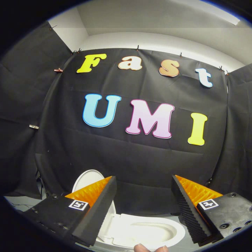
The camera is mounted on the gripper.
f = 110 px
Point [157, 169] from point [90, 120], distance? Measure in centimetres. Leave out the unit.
70.3
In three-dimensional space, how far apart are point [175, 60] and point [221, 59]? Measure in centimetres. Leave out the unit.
84.4
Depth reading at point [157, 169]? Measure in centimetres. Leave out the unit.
79.7
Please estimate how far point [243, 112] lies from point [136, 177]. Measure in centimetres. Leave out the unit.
114.3
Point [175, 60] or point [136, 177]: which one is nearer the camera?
point [136, 177]
